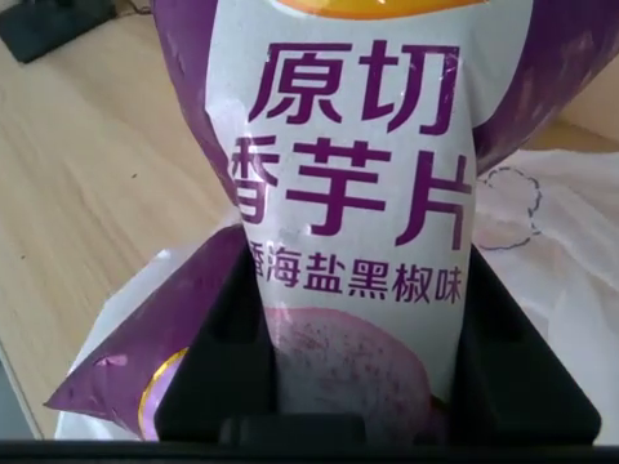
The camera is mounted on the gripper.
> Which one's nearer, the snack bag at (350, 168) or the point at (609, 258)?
snack bag
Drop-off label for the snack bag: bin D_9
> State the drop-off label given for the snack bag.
The drop-off label for the snack bag is bin D_9.
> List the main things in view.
Purple and white snack bags, white crinkled sheet or bag, wooden surface, black gripper fingers, dark object in the corner.
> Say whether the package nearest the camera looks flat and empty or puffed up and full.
It looks puffed up and full.
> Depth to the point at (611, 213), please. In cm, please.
24.9
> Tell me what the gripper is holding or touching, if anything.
The gripper's black fingers are around a purple and white snack bag with Chinese writing on it.
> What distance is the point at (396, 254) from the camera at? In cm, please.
7.0
